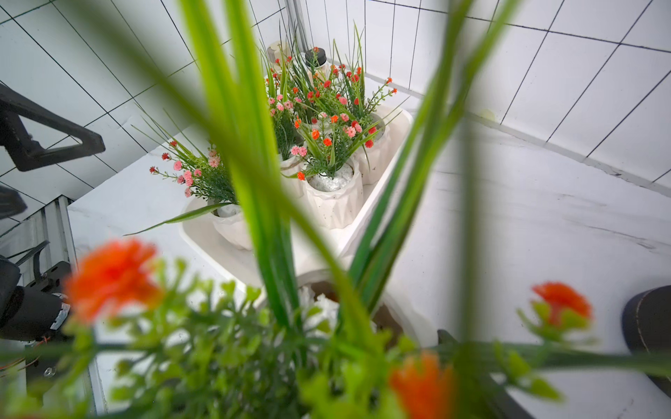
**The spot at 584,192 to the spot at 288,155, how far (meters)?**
0.433

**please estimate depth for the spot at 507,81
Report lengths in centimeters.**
40.1

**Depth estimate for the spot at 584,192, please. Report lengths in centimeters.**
33.6

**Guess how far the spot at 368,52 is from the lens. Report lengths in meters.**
0.574

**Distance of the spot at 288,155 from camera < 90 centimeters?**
Yes

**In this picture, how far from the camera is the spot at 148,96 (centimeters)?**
55.1

